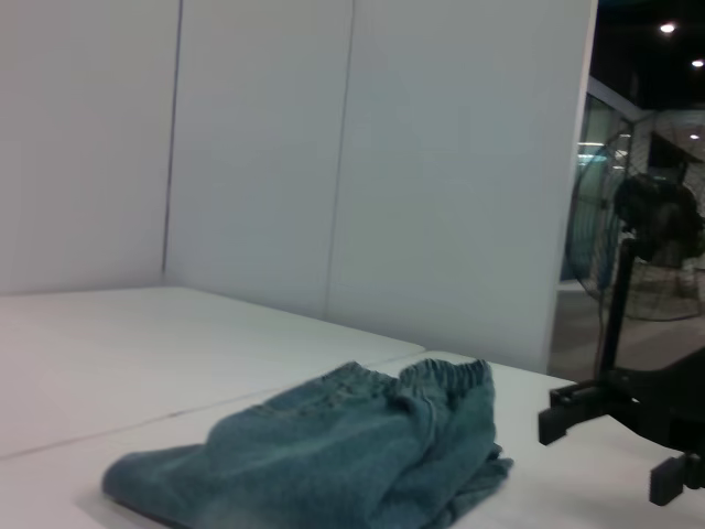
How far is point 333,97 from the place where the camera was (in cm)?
113.2

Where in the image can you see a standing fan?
(644, 236)

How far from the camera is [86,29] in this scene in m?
1.144

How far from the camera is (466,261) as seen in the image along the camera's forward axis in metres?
1.010

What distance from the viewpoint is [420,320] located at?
105.9 cm

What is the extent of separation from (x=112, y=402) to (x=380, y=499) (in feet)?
1.060

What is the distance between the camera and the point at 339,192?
3.718 ft

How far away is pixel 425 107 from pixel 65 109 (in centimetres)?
60.0

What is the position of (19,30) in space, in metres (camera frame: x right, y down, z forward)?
(-0.507, -0.370, 1.054)

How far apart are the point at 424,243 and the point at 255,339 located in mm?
305

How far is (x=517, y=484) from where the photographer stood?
0.533m

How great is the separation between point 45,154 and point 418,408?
2.889ft

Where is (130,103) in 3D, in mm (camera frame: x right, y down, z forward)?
(-391, -301, 1233)

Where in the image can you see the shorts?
(332, 456)

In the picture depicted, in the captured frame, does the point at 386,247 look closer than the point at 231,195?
Yes

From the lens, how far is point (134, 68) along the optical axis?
122.7cm

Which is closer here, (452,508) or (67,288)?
(452,508)

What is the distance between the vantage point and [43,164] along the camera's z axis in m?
1.113

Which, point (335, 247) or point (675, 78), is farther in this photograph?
point (675, 78)
